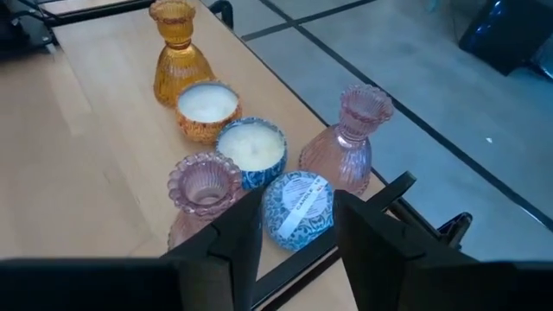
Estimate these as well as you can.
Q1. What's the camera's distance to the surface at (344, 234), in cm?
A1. The surface at (344, 234) sits about 9.5 cm away.

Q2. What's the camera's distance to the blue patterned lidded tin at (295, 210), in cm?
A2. The blue patterned lidded tin at (295, 210) sits about 20.4 cm away.

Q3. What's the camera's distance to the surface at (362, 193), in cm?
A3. The surface at (362, 193) sits about 25.5 cm away.

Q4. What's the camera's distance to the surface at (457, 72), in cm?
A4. The surface at (457, 72) sits about 220.1 cm away.

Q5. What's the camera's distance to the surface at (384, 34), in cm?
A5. The surface at (384, 34) sits about 240.4 cm away.

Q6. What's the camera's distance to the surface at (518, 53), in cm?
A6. The surface at (518, 53) sits about 215.7 cm away.

